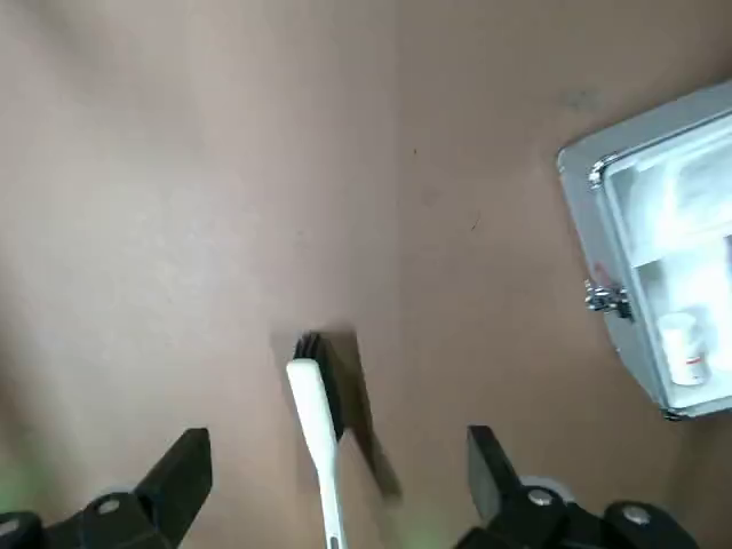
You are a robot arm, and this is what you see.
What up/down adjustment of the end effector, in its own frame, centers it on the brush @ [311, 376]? down 0.099m
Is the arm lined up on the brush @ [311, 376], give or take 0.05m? nope
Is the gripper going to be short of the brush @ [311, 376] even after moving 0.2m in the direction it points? yep
